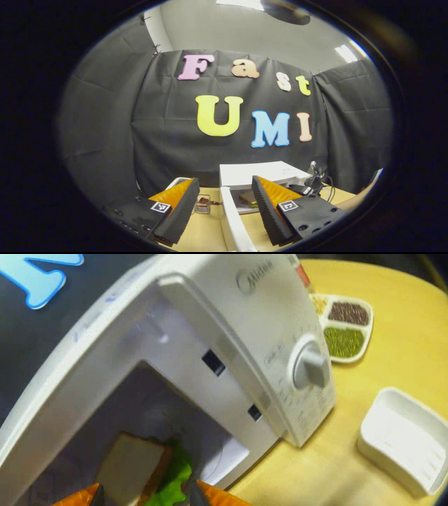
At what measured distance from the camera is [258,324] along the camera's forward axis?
0.12m

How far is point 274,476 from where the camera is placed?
24.9cm

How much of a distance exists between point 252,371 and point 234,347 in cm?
2.6

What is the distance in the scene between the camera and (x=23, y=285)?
26.2 cm

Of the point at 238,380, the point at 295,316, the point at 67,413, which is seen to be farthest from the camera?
the point at 238,380

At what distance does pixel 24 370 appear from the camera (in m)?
0.31

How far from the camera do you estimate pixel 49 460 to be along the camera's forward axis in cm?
9.8

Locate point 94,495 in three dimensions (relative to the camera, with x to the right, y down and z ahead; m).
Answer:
(-0.072, 0.081, 0.097)

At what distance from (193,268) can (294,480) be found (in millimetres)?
260

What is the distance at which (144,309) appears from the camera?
0.344ft

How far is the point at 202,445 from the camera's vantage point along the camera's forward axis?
27.8 cm

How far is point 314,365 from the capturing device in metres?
0.15

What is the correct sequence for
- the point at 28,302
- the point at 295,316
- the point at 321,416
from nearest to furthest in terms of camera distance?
the point at 295,316 → the point at 321,416 → the point at 28,302

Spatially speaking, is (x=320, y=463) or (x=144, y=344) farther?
(x=320, y=463)

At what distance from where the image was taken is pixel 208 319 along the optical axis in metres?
0.11

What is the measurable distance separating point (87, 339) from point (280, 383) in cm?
12.8

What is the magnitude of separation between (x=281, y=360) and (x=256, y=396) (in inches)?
1.95

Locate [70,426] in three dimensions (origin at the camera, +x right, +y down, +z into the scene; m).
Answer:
(-0.088, 0.031, 0.101)

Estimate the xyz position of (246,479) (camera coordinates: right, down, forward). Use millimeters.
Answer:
(39, 143, 262)

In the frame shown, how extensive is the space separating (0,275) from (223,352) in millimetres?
501

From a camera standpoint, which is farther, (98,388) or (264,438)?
(264,438)

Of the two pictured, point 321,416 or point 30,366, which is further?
point 30,366

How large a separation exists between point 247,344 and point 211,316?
2.8 cm
